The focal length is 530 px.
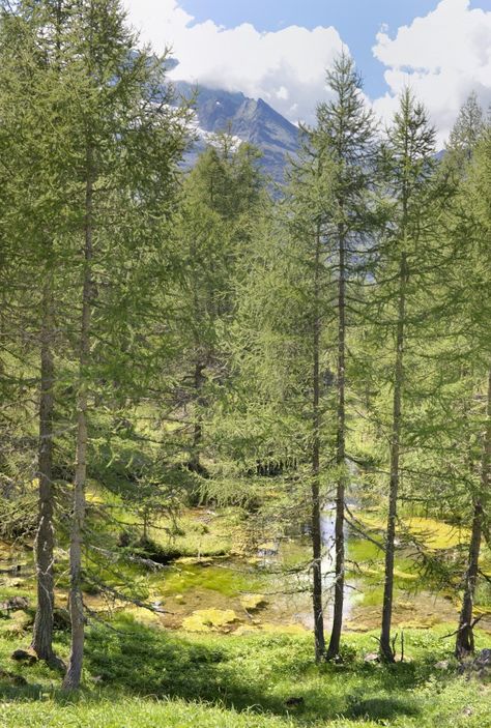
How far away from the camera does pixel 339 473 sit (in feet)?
41.2

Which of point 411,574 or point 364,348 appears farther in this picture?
point 411,574

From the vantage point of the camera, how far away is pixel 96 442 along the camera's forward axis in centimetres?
1003

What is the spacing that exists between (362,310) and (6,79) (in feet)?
32.3

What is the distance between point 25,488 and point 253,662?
812 centimetres

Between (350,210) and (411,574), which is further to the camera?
(411,574)

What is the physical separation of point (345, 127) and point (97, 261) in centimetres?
845

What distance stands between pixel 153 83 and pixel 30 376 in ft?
28.9

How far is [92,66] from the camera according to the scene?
31.1ft

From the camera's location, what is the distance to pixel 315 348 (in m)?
14.3

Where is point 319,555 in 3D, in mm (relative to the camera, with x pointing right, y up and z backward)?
(2095, -5421, -14953)

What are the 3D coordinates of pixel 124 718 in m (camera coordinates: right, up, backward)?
(-1.74, -5.11, -7.63)

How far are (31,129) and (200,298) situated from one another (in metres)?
21.2

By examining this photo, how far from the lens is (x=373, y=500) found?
21.4 metres

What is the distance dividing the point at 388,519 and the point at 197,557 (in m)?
11.8

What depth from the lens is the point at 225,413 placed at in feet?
48.1

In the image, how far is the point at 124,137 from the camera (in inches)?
380

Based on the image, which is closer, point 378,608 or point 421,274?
point 421,274

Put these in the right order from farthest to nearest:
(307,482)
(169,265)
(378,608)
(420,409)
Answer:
(378,608)
(420,409)
(307,482)
(169,265)

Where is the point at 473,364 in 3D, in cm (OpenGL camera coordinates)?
(606, 0, -1402)

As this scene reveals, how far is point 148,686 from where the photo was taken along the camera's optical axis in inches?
512

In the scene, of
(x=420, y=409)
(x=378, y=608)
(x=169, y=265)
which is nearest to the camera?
(x=169, y=265)

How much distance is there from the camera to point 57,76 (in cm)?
913
